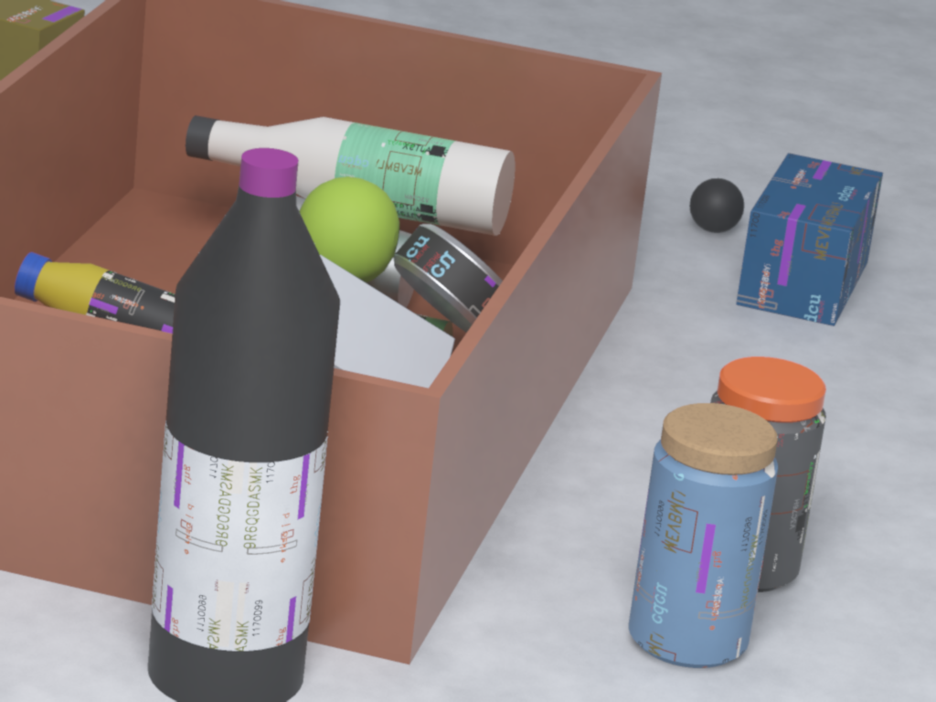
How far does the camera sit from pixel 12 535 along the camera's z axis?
182.4cm

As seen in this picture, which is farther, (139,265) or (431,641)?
(139,265)

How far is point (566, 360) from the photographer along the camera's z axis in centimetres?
209.9

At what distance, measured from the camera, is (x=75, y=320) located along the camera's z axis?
175.8cm

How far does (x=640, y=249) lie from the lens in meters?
2.390

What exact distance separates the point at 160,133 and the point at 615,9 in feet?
2.248

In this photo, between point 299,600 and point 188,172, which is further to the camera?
point 188,172

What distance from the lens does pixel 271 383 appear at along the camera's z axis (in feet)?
5.368

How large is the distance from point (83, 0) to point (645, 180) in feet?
2.341

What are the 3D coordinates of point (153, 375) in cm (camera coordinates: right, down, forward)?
(-17.7, 1.4, 175.8)

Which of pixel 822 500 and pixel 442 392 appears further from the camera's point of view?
pixel 822 500

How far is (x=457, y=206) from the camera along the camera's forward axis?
2.168m

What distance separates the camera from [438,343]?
2014 millimetres

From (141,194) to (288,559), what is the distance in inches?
29.11

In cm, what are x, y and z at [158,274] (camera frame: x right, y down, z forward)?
(-22.2, -5.5, 224.2)

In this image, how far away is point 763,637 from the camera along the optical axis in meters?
1.860

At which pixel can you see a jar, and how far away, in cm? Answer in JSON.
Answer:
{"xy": [704, 535], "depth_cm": 177.5}

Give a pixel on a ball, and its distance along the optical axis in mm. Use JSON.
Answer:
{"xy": [717, 205], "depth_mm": 2411}

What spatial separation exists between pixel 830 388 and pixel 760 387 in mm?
338
